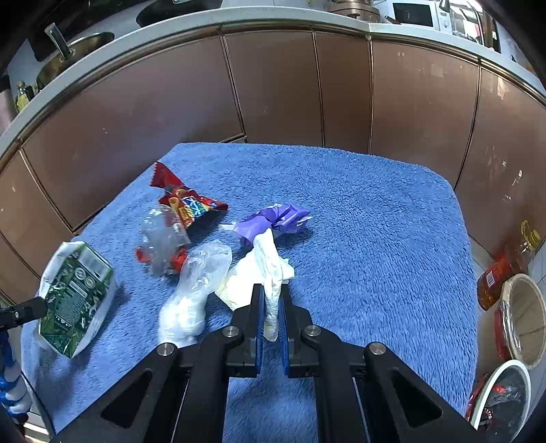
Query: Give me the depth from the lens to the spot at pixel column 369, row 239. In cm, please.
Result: 18.5cm
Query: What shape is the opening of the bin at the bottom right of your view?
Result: The bin's opening is round.
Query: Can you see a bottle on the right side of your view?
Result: Yes, on the right.
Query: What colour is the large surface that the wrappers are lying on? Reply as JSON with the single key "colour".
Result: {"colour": "blue"}
